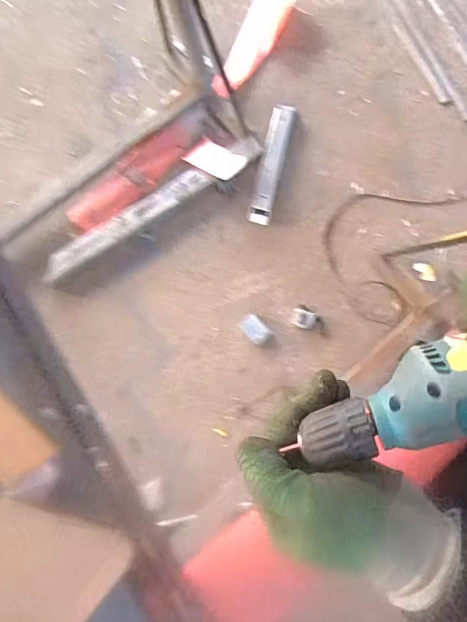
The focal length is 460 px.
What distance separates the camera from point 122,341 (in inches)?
56.15

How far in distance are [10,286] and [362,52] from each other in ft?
5.23

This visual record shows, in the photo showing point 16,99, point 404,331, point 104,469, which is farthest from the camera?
point 16,99

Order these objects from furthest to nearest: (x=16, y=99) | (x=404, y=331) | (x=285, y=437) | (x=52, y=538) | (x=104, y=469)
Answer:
(x=16, y=99), (x=404, y=331), (x=104, y=469), (x=52, y=538), (x=285, y=437)

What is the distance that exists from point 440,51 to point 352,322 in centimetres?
113.2

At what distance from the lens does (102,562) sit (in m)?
0.41

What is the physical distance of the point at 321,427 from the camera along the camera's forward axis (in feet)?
1.03

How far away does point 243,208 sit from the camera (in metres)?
1.46

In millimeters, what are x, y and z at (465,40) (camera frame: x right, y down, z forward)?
(900, -1050, 1583)

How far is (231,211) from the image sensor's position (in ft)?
4.82

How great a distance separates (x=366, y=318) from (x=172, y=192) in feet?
2.39

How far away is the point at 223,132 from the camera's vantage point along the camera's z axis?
1.53 meters

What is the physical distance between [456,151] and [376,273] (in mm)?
550

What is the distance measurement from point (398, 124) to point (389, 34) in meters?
0.44

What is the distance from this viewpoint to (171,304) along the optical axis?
4.773 feet

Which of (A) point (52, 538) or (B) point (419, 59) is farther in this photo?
(B) point (419, 59)

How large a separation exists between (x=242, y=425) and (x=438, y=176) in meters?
1.03

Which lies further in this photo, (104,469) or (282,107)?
(282,107)

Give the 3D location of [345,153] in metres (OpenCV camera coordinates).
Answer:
(0.389, -0.544, 1.482)

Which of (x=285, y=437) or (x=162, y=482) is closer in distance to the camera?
(x=285, y=437)

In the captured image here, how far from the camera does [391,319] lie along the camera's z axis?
1364 mm

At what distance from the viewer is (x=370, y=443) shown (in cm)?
30.2

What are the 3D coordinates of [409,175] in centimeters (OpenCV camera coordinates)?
(60.2, -46.2, 145.7)
